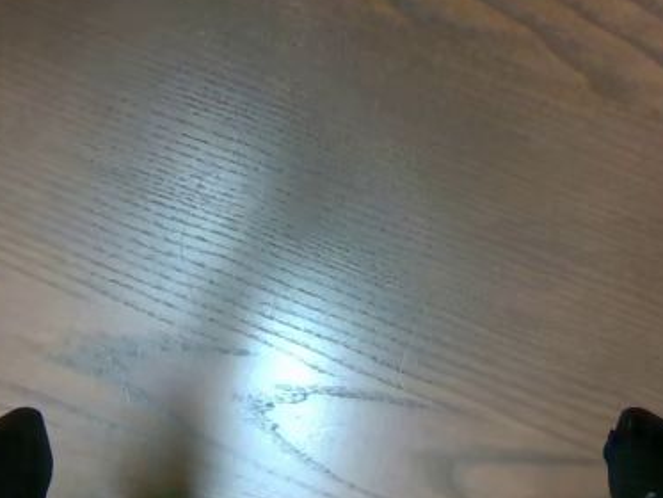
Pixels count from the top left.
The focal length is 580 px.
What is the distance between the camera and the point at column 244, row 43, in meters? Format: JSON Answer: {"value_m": 0.247}
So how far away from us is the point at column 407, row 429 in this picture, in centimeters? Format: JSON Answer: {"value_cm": 32.8}
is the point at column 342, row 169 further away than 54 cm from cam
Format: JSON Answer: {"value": false}
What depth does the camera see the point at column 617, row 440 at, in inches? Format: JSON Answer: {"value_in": 3.7}
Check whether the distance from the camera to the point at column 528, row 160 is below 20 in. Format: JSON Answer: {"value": true}
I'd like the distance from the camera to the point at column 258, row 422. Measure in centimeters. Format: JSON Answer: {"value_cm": 32.8}
